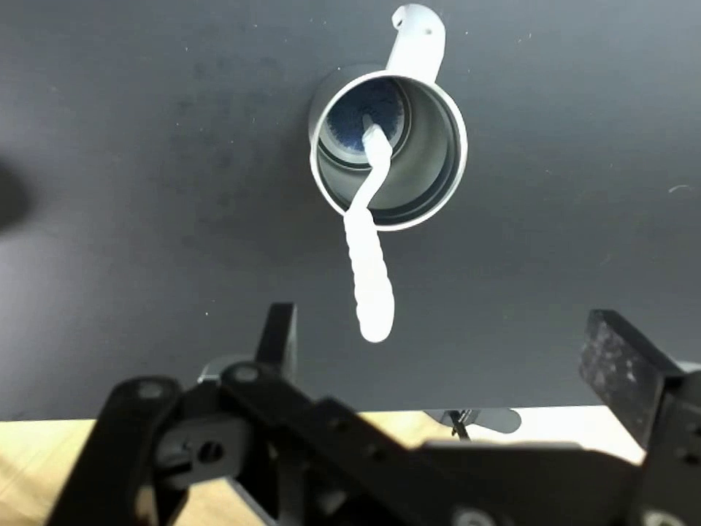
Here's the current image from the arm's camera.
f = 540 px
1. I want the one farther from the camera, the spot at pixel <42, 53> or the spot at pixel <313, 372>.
spot at pixel <313, 372>
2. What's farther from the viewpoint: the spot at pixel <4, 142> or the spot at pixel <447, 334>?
spot at pixel <447, 334>
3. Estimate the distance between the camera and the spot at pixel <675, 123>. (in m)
0.529
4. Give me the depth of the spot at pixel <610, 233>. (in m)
0.563
